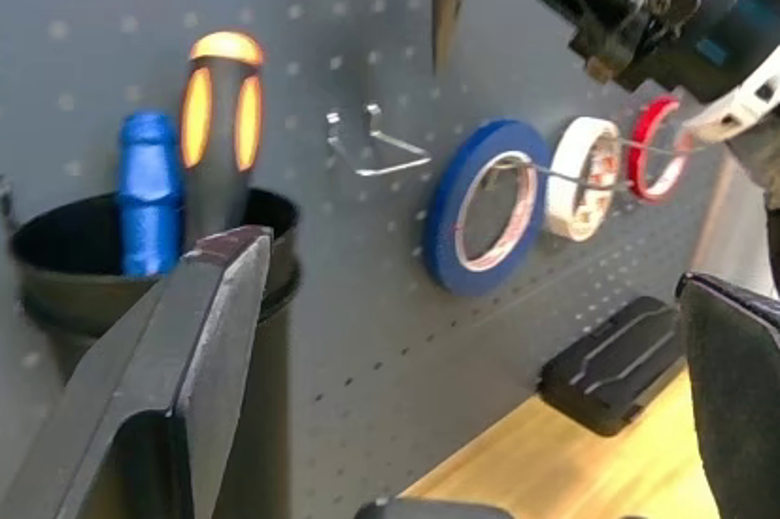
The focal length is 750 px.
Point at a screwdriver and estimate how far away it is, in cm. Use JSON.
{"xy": [223, 95], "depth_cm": 23.3}
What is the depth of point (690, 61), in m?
0.254
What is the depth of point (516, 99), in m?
0.459
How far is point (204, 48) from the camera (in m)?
0.232
